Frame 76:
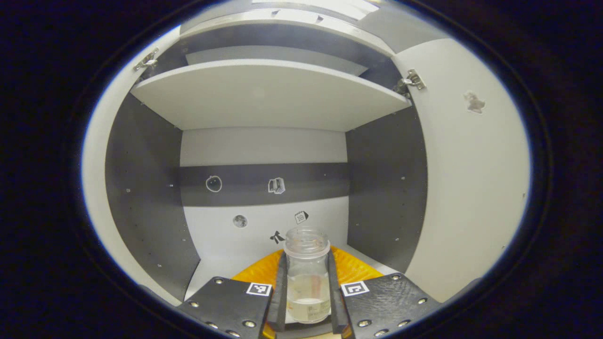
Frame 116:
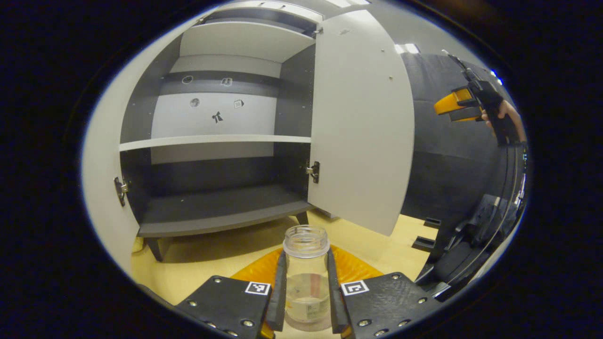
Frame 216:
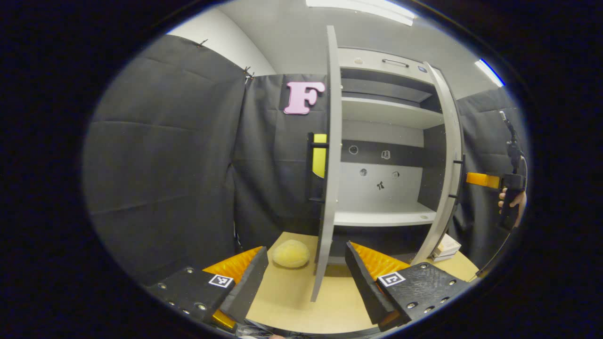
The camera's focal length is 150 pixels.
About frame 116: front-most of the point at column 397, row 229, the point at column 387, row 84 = point at column 387, row 84
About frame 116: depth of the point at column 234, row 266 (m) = 0.290
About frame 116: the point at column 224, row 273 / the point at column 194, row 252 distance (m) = 0.134
